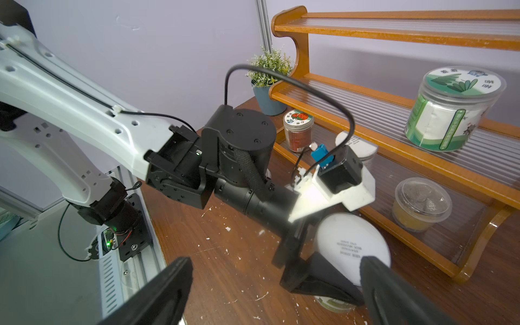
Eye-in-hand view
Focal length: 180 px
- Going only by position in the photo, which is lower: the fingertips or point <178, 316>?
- Point <178, 316>
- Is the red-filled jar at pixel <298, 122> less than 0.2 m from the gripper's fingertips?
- No
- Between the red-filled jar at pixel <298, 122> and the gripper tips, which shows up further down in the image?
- The gripper tips
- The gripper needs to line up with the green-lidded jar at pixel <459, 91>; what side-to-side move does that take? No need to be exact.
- Right by 0.23 m
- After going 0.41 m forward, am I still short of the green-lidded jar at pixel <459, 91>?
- No
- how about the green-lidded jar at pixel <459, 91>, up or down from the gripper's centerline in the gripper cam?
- Up
